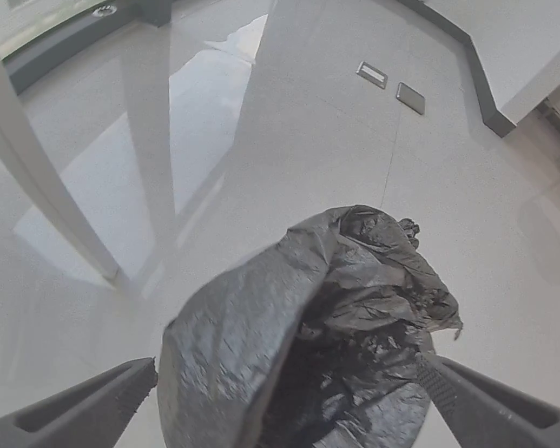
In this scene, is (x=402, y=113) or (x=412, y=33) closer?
(x=402, y=113)

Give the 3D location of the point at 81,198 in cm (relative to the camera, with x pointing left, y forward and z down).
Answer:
(35.7, 43.9, -4.5)

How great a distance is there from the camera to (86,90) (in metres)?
0.537

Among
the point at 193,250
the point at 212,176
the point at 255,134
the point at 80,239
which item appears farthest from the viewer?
the point at 255,134

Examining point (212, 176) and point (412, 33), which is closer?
point (212, 176)

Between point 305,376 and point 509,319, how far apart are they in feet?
2.307

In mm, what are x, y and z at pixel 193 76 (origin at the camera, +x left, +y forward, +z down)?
(219, 647, -378)

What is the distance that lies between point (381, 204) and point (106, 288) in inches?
23.06

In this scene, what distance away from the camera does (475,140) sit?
0.945 meters

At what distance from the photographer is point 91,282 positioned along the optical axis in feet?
1.275

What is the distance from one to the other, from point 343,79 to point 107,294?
34.08 inches

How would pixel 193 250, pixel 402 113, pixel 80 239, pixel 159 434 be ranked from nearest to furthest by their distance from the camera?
1. pixel 80 239
2. pixel 159 434
3. pixel 193 250
4. pixel 402 113

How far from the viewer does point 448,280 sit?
599 mm

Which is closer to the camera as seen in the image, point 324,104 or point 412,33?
point 324,104

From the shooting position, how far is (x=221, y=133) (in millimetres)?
587

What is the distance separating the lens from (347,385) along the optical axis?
0.804 ft

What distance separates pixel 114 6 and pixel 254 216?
75.9 cm

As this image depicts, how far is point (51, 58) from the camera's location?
507 millimetres

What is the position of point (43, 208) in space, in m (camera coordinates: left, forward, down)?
(0.203, 0.196, -0.014)

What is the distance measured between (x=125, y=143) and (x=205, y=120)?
181 millimetres

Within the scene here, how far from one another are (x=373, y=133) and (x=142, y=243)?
64.0cm

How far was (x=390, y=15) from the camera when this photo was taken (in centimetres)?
135.3

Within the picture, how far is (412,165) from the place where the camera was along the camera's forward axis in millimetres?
730
